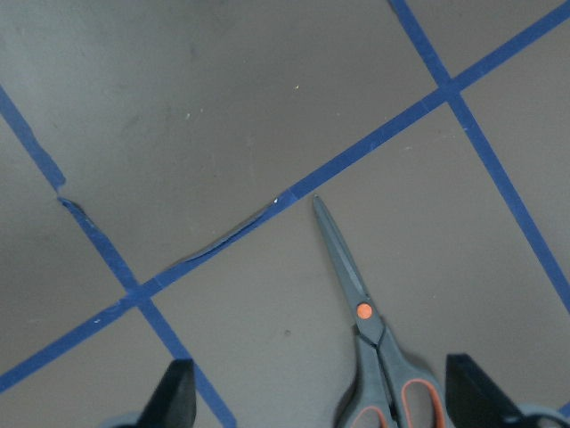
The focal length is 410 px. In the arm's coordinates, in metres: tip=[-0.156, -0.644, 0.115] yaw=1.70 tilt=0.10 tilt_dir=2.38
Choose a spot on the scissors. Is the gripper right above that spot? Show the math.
Scissors: at (385, 374)
Going straight down, the gripper lands at: (293, 297)
Offset right in the image ≈ 0.059 m
Offset up in the image ≈ -0.051 m
Image right, in the arm's axes = (cos(yaw), sin(yaw)) = (cos(1.70), sin(1.70)) = (-0.129, 0.992)
Image up, in the arm's axes = (-sin(yaw), cos(yaw)) = (-0.992, -0.129)
Move = offset right · image right + offset up · image up = 0.059 · (-0.129, 0.992) + (-0.051) · (-0.992, -0.129) = (0.043, 0.065) m
Goal = tip + move = (-0.156, -0.644) + (0.043, 0.065) = (-0.113, -0.579) m
Length of the move = √(0.043² + 0.065²) = 0.078 m
Lined up (within 0.02 m)? 0.078 ≥ 0.02, so no
